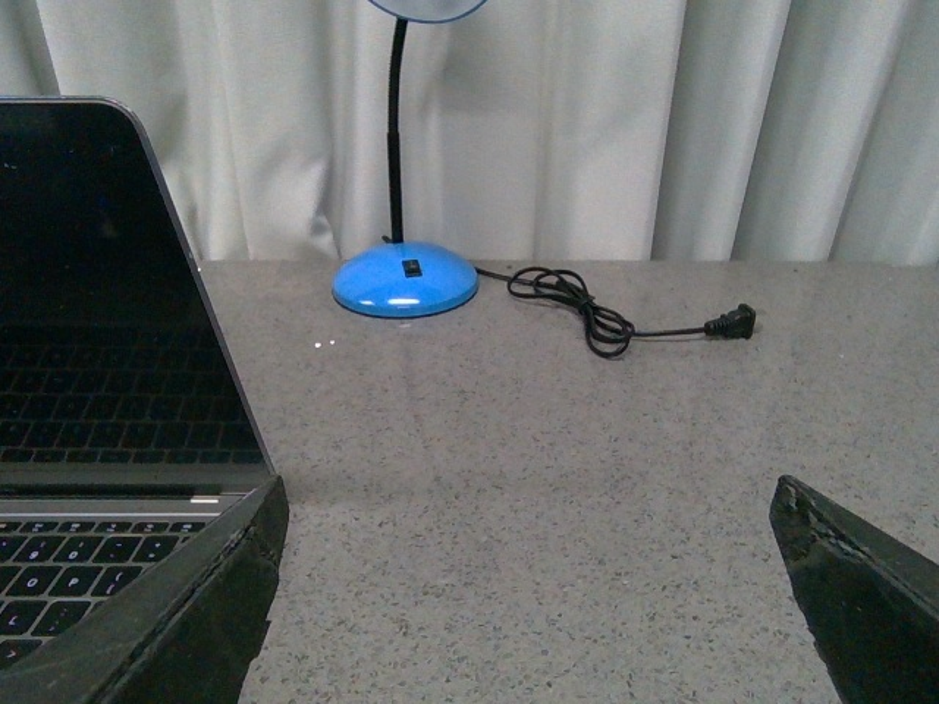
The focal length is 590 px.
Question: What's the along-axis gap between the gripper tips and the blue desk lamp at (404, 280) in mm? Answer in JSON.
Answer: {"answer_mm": 423}

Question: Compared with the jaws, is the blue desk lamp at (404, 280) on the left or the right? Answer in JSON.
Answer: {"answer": "left"}

